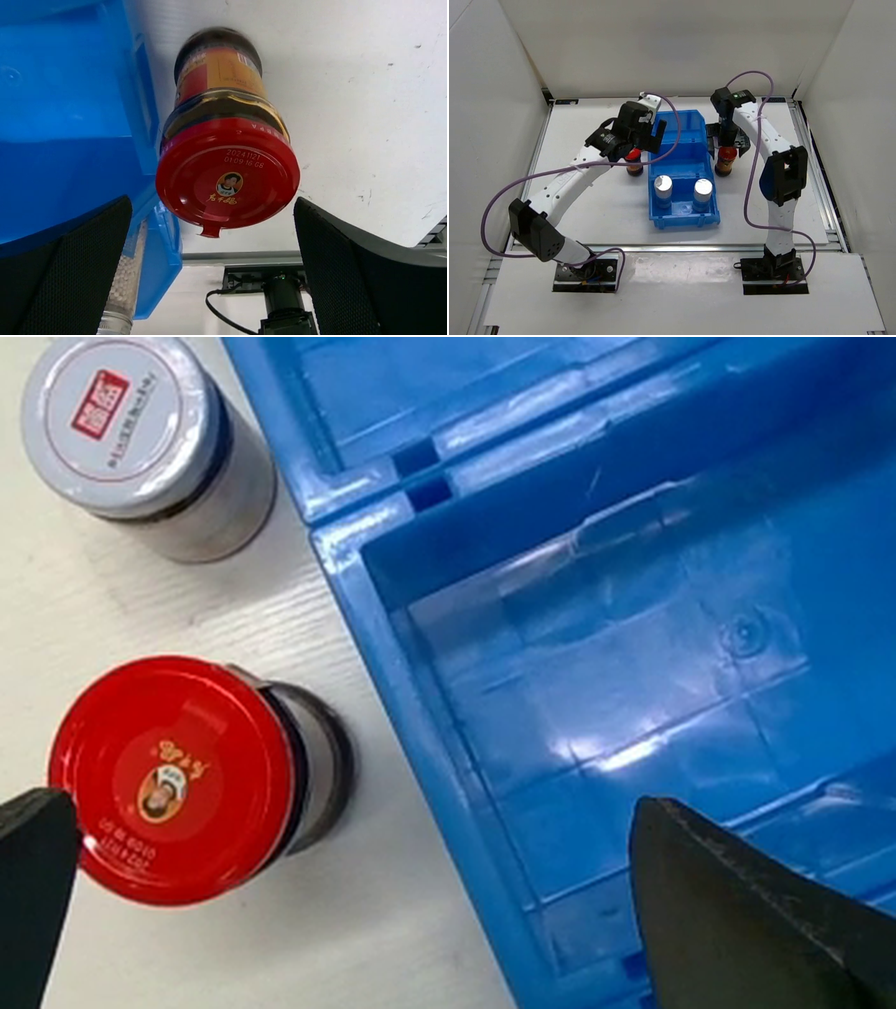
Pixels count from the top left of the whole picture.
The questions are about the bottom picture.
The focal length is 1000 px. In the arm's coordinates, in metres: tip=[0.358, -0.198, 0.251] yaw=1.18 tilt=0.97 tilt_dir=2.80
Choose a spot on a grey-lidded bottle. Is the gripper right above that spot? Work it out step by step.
Grey-lidded bottle: at (123, 422)
Going straight down, the gripper lands at: (425, 799)
Error right in the image ≈ -0.088 m
Error up in the image ≈ 0.116 m
Image right, in the arm's axes = (cos(yaw), sin(yaw)) = (cos(1.18), sin(1.18)) = (0.381, 0.925)
Image up, in the arm's axes = (-sin(yaw), cos(yaw)) = (-0.925, 0.381)
Move = error right × image right + error up × image up = -0.088 × (0.381, 0.925) + 0.116 × (-0.925, 0.381) = (-0.141, -0.037) m
Goal = tip + move = (0.358, -0.198) + (-0.141, -0.037) = (0.217, -0.235) m
Length of the move = √((-0.141)² + (-0.037)²) = 0.146 m
Lined up (within 0.02 m)? 0.146 ≥ 0.02, so no
